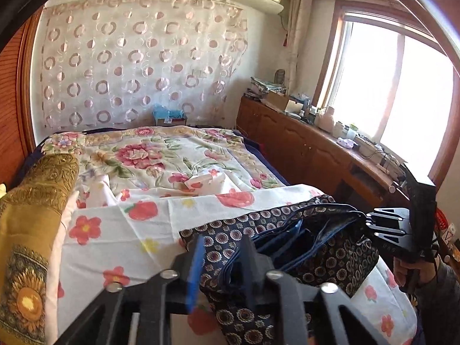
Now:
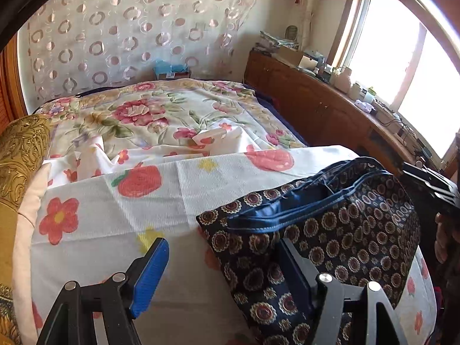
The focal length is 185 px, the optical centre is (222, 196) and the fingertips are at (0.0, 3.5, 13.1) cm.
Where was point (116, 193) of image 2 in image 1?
[127, 217]
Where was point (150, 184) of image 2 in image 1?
[150, 213]
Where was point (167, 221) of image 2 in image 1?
[160, 235]
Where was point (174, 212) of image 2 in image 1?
[165, 230]
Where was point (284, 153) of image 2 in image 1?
[247, 194]
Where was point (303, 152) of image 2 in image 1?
[264, 193]
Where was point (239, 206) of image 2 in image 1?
[206, 227]
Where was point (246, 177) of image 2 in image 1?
[214, 211]
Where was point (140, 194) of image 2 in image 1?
[143, 218]
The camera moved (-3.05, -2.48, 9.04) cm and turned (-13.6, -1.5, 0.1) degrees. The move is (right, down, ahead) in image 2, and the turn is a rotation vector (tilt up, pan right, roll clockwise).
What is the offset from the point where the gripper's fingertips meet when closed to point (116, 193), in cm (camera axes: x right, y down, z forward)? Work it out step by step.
In image 1: (127, 217)
Lens distortion: too large to triangulate
Depth ~ 15.5 cm
Right of the camera ~ -10.1 cm
Down from the camera ~ -0.2 cm
From the fingertips = (right, down, depth) - fingertips = (-10.1, -0.2, 15.5) - (0.0, 3.5, 13.1) = (-10.1, -3.7, 2.4) cm
Would closing now pinch that exact spot? no
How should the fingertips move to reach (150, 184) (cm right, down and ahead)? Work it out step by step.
In image 1: (150, 213)
Lens distortion: too large to triangulate
Depth ~ 16.9 cm
Right of the camera ~ -6.9 cm
Down from the camera ~ -1.2 cm
From the fingertips = (right, down, depth) - fingertips = (-6.9, -1.2, 16.9) - (0.0, 3.5, 13.1) = (-6.9, -4.7, 3.8) cm
Would closing now pinch that exact spot? no
